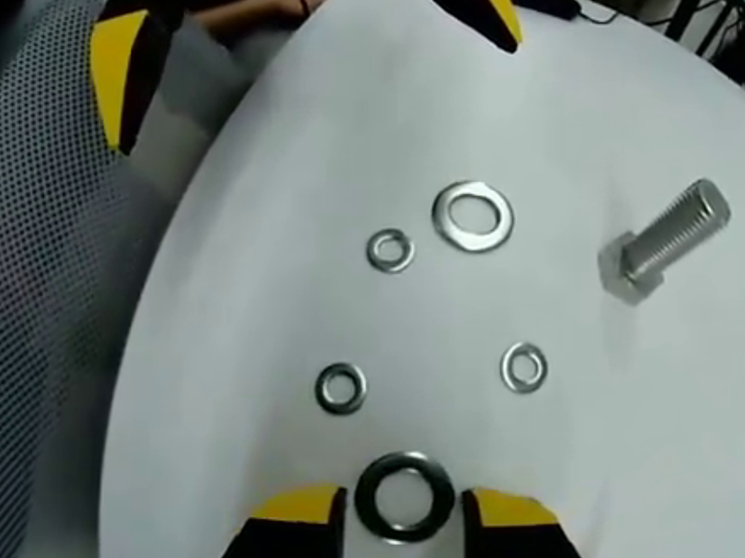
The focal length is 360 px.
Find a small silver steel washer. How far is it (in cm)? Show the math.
Position in the image: (521, 351)
Endpoints: (523, 342), (523, 392)
Apparent span = 392 - 342 = 50 px
True span ≈ 1.9 cm
Distance = focal length × true span / apparent span = 360 × 1.9 / 50 = 13.7 cm
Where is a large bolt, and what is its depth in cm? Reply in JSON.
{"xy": [635, 259], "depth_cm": 11.9}
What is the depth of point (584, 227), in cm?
14.6
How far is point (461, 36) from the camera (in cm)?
18.7
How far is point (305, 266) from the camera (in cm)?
14.5
